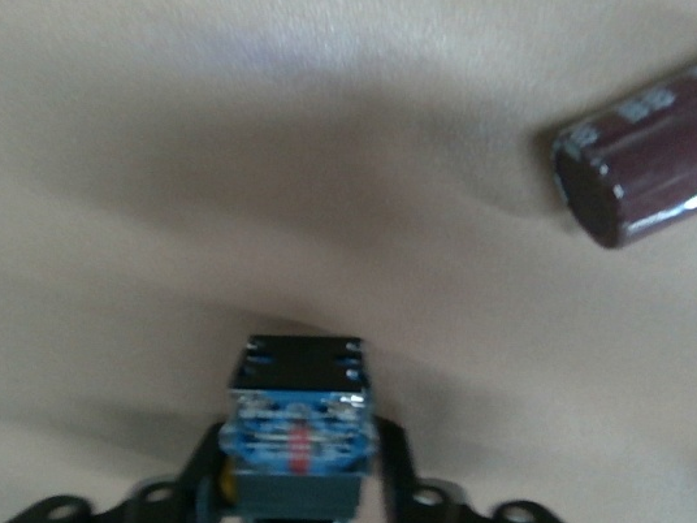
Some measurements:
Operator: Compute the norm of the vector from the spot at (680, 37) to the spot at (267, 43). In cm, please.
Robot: 9.7 centimeters
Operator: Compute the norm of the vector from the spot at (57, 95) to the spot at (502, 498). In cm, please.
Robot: 17.3 centimeters
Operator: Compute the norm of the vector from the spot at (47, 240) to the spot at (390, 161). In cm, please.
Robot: 9.3 centimeters
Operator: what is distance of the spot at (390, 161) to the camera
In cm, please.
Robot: 12.7 centimeters
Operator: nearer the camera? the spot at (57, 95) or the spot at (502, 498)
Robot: the spot at (57, 95)
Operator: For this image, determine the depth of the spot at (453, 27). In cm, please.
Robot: 11.7 centimeters
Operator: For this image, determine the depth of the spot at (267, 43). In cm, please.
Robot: 11.8 centimeters
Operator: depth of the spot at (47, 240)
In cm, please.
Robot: 13.2 centimeters
